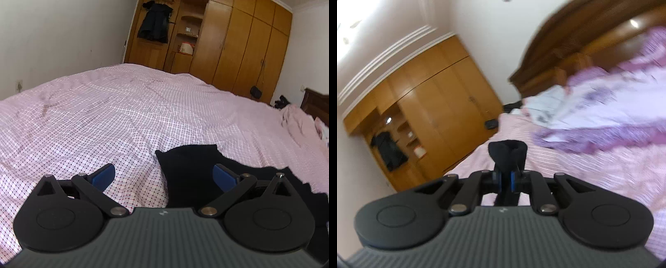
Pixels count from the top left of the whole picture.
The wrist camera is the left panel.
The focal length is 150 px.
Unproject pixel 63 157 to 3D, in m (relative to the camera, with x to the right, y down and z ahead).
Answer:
(-0.175, 0.039, 0.245)

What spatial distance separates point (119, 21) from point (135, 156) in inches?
143.15

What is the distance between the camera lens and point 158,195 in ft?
0.78

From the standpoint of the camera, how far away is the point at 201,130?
462mm

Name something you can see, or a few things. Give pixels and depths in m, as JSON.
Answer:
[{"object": "checked bedspread", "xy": [103, 115], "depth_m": 0.407}, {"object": "dark coat", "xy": [154, 23], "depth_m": 2.883}, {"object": "tall honey-coloured wooden wardrobe", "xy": [243, 45], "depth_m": 2.165}, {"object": "pink checked cotton cover", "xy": [127, 107], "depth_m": 0.489}]

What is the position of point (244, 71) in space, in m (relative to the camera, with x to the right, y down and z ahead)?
(1.568, -1.158, 2.372)

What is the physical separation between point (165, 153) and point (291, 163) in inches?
19.16

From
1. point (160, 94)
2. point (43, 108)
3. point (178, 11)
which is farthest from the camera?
point (178, 11)

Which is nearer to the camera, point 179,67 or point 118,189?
point 118,189

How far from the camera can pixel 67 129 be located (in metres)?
0.31

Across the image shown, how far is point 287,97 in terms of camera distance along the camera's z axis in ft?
6.59

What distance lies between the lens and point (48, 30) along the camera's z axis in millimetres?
1298

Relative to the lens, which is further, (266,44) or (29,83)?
(266,44)

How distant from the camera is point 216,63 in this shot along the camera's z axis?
2.42 meters

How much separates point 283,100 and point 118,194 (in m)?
2.45

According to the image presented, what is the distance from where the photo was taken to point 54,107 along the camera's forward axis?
38.4 centimetres

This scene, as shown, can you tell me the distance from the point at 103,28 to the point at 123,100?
2881 millimetres

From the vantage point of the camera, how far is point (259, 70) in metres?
2.31
